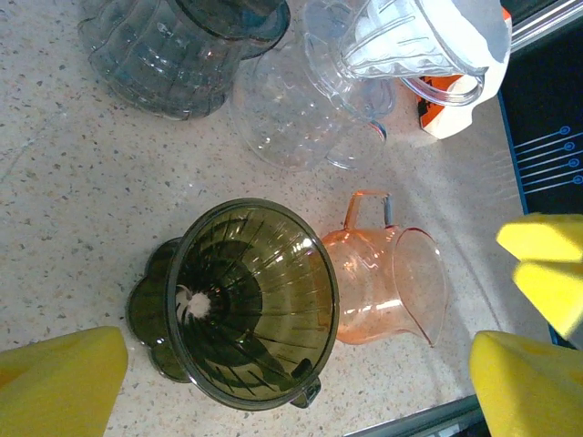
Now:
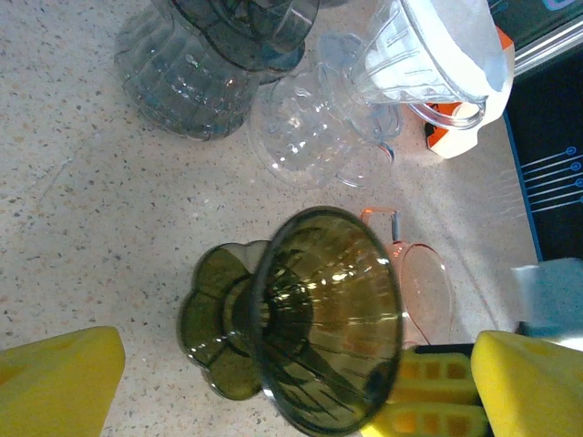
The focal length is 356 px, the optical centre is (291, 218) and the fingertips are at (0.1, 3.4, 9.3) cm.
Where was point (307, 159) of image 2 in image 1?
[295, 140]
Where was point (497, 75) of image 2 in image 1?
[499, 44]
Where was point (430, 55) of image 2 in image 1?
[427, 21]
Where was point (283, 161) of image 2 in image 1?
[269, 142]
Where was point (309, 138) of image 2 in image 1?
[296, 117]
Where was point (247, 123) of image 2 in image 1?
[229, 101]
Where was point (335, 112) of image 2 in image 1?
[324, 88]
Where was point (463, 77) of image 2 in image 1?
[462, 46]
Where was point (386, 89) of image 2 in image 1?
[378, 61]
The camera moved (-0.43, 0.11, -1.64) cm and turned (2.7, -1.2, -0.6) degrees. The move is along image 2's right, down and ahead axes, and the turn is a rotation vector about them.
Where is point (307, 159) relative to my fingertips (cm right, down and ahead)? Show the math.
Match in image 1: (295, 140)
Lens distortion: small
Without the rotation = (295, 140) rotated by (-2.7, 1.2, 0.6) degrees = (303, 157)
Disparity in x = 303 − 307 = -4 px, too small to triangulate
Depth ≈ 31.6 cm
Right of the camera = (x − centre x) × depth / focal length = (307 − 291) × 31.6 / 356 = 1.4 cm
Down from the camera = (y − centre y) × depth / focal length = (159 − 218) × 31.6 / 356 = -5.2 cm
From the fingertips = (right, down, depth) − fingertips = (1.4, -5.2, 31.6) − (0.1, 3.4, 9.3) = (1.3, -8.6, 22.3) cm
Between the fingers? no
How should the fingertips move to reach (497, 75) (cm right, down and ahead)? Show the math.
Match in image 1: (499, 44)
Lens distortion: small
Without the rotation = (499, 44) rotated by (-2.7, 1.2, 0.6) degrees = (506, 65)
Disparity in y = 65 − 75 = -10 px
Pixels from centre = 65 − 218 = -153 px
Depth = (focal length × move down − pixels from centre × move ahead) / disparity = (356 × 0.11 − (-153) × (-1.64)) / (-10) = (39.16 − 250.92) / (-10) = -211.76 / (-10) = 21.2 cm
Right of the camera ≈ 12.5 cm
Down from the camera ≈ -8.6 cm
From the fingertips = (right, down, depth) − fingertips = (12.5, -8.6, 21.2) − (0.1, 3.4, 9.3) = (12.4, -12.0, 11.9) cm
Between the fingers? no
